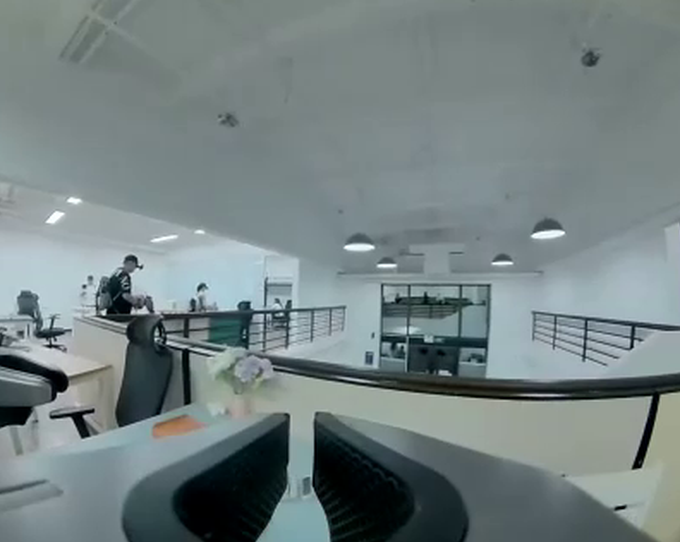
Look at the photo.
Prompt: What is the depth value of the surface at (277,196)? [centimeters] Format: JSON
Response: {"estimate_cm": 422.6}

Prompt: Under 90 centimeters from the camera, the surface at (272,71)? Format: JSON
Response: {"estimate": false}

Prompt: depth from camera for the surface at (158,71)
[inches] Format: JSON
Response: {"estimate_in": 74.5}

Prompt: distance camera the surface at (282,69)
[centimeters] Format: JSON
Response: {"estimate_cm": 223.2}

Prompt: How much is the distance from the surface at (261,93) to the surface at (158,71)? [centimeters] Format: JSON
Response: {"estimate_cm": 114.0}

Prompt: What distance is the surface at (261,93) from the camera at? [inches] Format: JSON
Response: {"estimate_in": 98.4}

